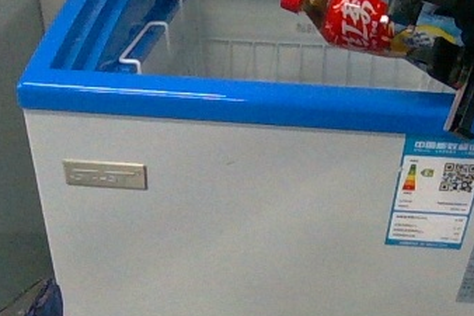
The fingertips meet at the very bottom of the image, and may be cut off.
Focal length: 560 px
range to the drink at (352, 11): 36.9 centimetres
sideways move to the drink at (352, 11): right: 7.1 centimetres
